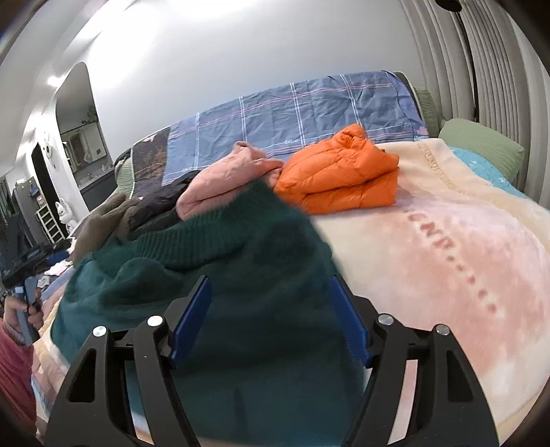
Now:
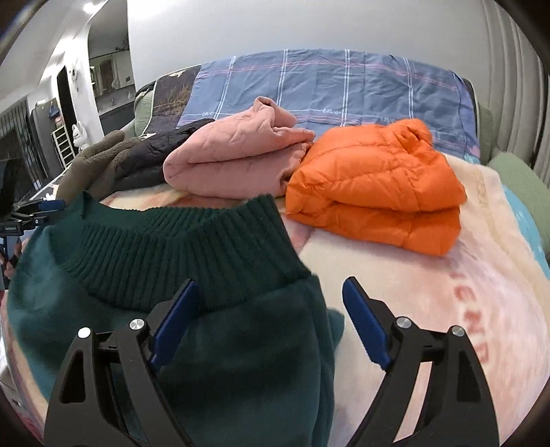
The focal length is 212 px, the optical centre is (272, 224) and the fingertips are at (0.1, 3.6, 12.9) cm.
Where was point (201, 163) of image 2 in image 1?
[206, 199]
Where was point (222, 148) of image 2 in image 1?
[221, 183]
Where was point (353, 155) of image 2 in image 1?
[310, 162]
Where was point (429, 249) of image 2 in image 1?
[380, 201]
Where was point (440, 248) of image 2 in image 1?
[388, 199]
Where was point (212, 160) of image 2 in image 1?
[214, 194]
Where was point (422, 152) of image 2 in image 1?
[355, 144]
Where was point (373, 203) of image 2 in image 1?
[330, 185]
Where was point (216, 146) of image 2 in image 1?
[215, 183]
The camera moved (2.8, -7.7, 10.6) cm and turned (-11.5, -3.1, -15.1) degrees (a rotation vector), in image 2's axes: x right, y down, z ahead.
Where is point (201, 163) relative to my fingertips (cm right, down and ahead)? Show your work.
Same point in image 1: (206, 199)
Lens distortion: too large to triangulate
Depth by eye ≈ 32.6 cm
Right of the camera ≈ -11.7 cm
Down from the camera ≈ -10.1 cm
From the fingertips = (right, down, depth) − fingertips = (-11.7, -10.1, 32.6) − (0.1, 3.6, 12.9) = (-11.8, -13.7, 19.7) cm
Between the fingers? no
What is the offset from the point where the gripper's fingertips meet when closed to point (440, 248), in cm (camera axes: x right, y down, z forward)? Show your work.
Same point in image 1: (388, 199)
Lens distortion: too large to triangulate
Depth by eye ≈ 18.8 cm
Right of the camera ≈ 19.6 cm
Down from the camera ≈ 2.8 cm
From the fingertips = (right, down, depth) − fingertips = (19.6, 2.8, 18.8) − (0.1, 3.6, 12.9) = (19.5, -0.8, 5.9) cm
Between the fingers? no
